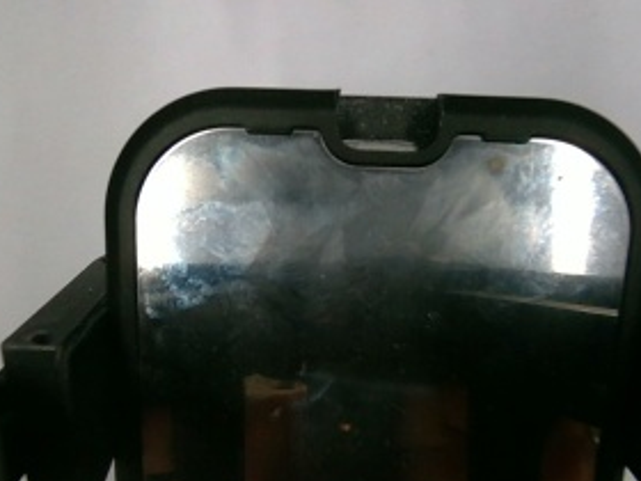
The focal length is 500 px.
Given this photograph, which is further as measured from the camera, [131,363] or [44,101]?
[44,101]

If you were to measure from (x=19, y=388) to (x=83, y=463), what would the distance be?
0.014 m

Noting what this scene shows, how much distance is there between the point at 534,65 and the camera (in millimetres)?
189

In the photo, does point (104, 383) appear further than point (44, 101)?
No

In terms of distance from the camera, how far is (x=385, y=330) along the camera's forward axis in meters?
0.070

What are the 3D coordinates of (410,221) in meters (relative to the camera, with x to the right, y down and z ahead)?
(0.012, -0.003, 0.068)

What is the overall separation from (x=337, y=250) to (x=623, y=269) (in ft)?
0.133

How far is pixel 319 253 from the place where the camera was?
68 mm

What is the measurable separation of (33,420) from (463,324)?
59mm

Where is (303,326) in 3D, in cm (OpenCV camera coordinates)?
(-0.2, 1.2, 7.0)

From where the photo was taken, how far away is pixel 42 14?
0.569 ft

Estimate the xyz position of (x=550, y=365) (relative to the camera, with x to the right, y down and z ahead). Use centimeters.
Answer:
(3.3, 1.8, 7.2)

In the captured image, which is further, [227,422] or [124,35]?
[124,35]

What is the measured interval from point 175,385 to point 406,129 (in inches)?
1.92

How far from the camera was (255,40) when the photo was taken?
17.9 cm

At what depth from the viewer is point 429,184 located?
68 millimetres

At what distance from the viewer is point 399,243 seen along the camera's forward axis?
6.8cm

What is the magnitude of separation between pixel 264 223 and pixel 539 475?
55 millimetres

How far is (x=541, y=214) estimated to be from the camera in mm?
69

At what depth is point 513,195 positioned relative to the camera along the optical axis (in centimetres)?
6.8

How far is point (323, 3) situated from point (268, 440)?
0.160 m
